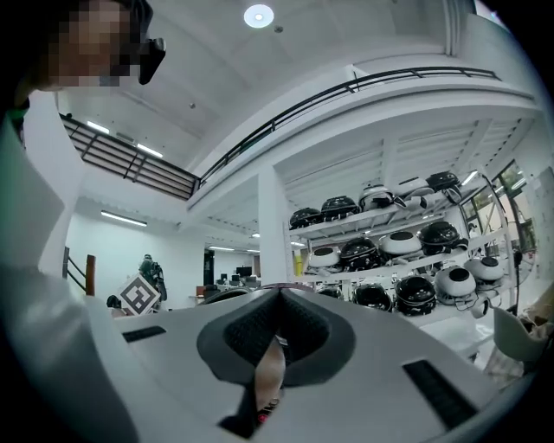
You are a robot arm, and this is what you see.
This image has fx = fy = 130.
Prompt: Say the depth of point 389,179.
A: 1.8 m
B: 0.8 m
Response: A

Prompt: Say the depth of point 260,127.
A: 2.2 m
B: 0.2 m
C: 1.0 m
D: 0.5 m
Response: A

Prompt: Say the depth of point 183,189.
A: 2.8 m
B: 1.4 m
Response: A

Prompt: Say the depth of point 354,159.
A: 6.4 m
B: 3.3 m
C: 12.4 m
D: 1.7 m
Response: D

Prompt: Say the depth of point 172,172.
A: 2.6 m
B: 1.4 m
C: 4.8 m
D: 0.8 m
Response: A

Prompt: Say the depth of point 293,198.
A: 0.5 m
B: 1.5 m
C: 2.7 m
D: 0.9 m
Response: C

